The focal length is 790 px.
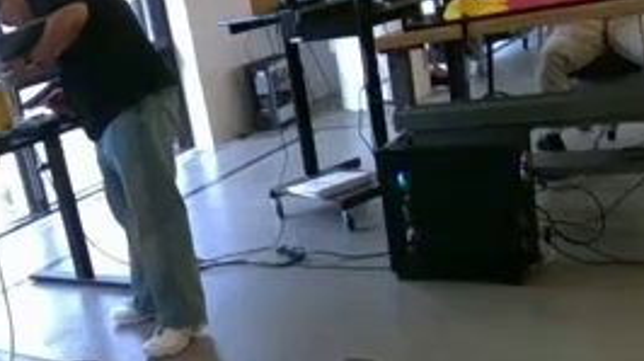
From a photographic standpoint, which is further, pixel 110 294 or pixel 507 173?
pixel 110 294

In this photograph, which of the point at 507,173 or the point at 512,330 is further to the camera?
the point at 507,173

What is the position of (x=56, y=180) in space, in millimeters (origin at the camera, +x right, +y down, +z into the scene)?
(-1214, -9, 3484)

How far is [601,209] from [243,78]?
3263 mm

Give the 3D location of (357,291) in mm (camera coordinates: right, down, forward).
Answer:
(121, 419, 3007)

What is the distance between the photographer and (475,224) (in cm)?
297.7

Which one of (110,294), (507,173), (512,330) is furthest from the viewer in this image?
(110,294)

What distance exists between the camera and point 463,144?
2.915m

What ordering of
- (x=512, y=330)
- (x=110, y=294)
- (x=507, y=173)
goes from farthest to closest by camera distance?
(x=110, y=294)
(x=507, y=173)
(x=512, y=330)

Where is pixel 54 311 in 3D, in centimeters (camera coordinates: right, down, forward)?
(-116.2, 56.6, 326.3)

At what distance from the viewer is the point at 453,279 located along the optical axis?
9.929ft

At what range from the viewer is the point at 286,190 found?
14.009 feet

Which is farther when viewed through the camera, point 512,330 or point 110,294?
point 110,294

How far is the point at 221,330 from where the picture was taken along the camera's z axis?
2.870m

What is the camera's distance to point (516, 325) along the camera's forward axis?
100.22 inches

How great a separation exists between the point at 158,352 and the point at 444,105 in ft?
4.626

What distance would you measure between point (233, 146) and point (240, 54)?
0.696 meters

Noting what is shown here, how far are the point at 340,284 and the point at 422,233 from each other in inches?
14.21

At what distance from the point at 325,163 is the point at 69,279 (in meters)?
1.752

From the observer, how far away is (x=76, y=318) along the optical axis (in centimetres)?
314.2

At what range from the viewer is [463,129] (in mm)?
3104

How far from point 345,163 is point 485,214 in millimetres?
1737

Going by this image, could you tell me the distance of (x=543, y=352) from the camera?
2370 millimetres
